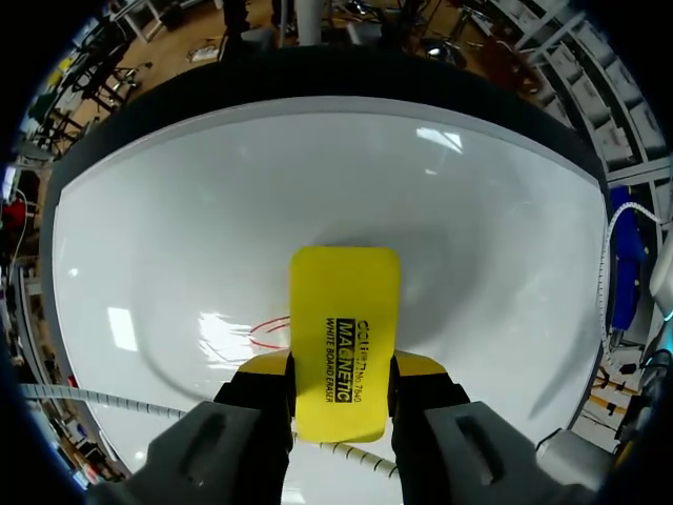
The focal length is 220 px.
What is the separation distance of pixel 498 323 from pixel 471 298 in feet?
0.129

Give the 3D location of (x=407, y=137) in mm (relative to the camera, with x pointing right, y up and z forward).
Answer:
(44, 81, 130)

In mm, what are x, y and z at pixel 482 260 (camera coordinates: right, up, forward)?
(98, -2, 133)

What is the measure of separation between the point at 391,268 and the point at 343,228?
0.044 meters

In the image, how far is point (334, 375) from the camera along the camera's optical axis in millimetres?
88

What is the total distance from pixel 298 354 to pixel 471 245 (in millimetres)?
126

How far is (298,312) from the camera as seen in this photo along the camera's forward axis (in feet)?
0.294

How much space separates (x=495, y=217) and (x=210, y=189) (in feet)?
0.654

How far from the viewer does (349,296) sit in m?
0.091

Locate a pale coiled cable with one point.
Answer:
(352,456)

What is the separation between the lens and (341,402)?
88mm

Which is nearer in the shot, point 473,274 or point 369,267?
point 369,267

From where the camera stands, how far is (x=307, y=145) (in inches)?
4.90

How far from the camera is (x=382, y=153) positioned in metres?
0.128

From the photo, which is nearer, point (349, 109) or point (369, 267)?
point (369, 267)

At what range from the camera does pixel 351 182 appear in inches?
4.98

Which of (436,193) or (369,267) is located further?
(436,193)

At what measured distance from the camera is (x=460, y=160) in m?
0.133
